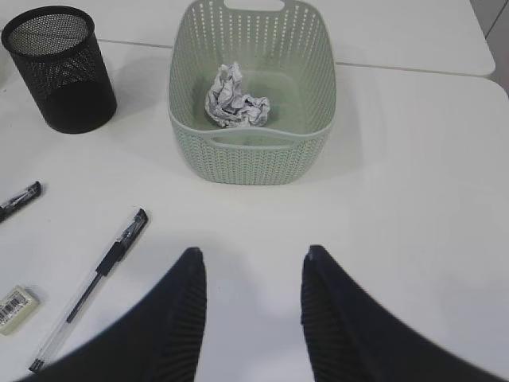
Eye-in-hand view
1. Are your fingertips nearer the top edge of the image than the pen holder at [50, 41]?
no
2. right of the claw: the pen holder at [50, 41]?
no
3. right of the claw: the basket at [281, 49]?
yes
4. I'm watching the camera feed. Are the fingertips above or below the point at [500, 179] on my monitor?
below
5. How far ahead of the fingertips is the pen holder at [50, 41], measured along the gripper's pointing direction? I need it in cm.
34.7 cm
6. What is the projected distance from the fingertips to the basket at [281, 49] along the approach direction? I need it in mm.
402 mm
